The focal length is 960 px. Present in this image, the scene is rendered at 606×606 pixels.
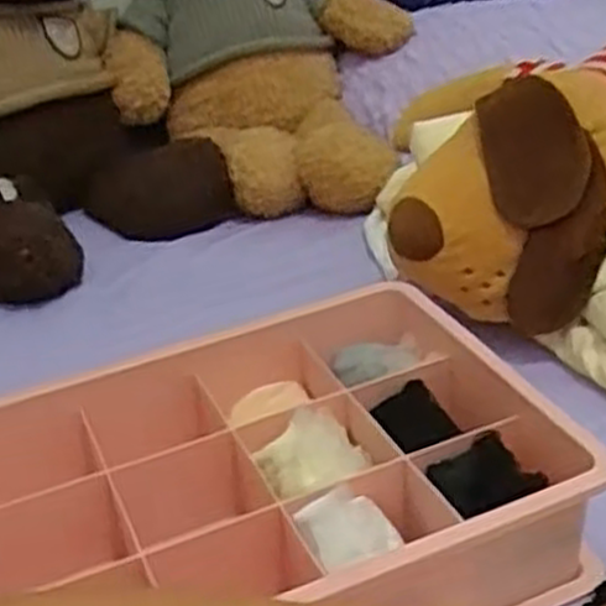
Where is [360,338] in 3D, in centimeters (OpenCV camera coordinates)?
(3.7, 2.3, 61.8)

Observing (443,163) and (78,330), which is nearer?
(443,163)

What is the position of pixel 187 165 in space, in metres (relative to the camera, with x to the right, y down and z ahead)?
(-0.102, -0.123, 0.863)

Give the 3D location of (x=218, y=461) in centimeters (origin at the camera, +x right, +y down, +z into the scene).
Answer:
(-4.6, 8.7, 52.5)

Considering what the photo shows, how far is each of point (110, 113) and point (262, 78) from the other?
0.150m

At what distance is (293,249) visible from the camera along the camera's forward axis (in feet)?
2.755

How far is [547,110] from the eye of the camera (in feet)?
2.052

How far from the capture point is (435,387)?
55.6cm

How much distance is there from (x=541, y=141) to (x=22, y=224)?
1.288 ft

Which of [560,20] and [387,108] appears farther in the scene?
[560,20]

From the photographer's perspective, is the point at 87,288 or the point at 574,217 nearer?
the point at 574,217

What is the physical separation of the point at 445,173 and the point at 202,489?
26.3 cm

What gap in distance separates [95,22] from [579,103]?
49.2 centimetres

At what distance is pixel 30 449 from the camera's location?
54.0 centimetres

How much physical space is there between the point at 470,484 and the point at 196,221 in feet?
1.520

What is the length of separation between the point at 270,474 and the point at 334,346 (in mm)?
119

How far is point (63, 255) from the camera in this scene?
2.421 feet

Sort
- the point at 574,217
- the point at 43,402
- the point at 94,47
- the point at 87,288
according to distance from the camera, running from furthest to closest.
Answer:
the point at 94,47
the point at 87,288
the point at 574,217
the point at 43,402

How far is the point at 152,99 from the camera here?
36.94 inches

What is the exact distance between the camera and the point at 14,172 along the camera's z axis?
0.853 metres

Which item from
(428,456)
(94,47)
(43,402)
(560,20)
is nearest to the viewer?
(428,456)

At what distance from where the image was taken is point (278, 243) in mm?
851

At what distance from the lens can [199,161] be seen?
2.831ft
